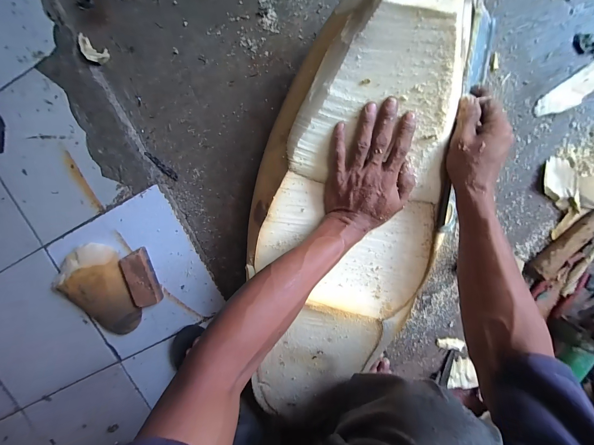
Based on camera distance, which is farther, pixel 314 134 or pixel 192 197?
pixel 192 197

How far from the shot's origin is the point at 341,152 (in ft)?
1.177

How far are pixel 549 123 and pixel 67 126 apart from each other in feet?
2.950

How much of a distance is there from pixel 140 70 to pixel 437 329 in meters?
0.782

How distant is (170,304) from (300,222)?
0.357 metres

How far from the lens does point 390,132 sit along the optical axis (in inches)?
13.39

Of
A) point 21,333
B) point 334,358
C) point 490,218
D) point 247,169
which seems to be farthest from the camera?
point 21,333

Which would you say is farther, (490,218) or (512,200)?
(512,200)

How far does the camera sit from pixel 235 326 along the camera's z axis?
264 millimetres

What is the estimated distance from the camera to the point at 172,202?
0.542m

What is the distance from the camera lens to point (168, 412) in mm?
220

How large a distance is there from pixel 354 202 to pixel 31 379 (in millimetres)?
917

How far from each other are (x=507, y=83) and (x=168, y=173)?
64.9 centimetres

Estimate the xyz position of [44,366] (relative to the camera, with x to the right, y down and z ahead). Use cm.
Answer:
(-65.7, 37.6, 69.6)

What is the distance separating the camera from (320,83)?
355 millimetres

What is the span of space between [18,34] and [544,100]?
0.975 metres

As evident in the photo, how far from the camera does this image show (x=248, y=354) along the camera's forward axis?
25.9 cm

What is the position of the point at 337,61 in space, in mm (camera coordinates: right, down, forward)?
(51, -202, 335)

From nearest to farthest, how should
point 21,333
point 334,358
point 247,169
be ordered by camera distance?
1. point 334,358
2. point 247,169
3. point 21,333

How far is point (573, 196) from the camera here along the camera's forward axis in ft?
1.561

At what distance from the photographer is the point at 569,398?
9.54 inches

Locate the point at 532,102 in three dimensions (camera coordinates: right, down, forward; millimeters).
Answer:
(414, -212, 470)

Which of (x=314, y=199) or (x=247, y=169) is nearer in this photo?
(x=314, y=199)
